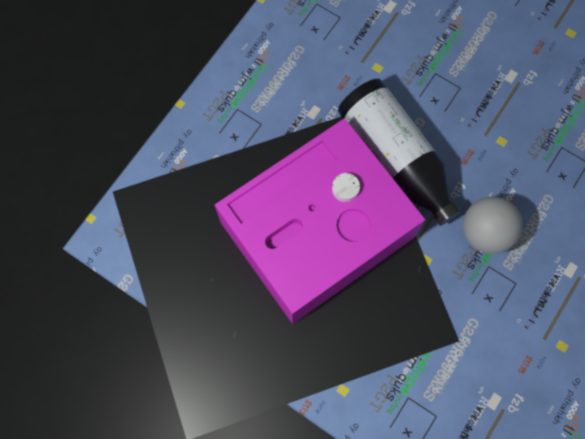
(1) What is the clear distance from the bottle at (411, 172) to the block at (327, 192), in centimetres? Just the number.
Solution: 0.8
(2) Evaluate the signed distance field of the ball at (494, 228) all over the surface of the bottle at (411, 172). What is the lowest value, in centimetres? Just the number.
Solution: 0.6
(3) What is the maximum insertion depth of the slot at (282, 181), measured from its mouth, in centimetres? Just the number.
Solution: 0.6
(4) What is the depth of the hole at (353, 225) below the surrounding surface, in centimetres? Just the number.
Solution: 0.7
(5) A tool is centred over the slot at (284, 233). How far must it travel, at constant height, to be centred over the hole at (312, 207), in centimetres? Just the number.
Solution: 4.3
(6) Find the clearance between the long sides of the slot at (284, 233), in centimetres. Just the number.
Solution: 1.7
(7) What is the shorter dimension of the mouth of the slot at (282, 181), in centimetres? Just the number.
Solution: 2.8
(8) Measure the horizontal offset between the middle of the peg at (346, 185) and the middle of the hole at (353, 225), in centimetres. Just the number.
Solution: 4.3
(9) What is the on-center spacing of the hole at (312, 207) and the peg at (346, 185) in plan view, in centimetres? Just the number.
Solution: 4.3
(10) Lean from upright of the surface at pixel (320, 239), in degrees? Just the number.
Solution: 90
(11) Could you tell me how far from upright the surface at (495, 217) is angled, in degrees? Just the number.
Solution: 81
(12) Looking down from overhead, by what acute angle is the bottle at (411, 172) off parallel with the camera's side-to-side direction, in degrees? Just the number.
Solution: 57
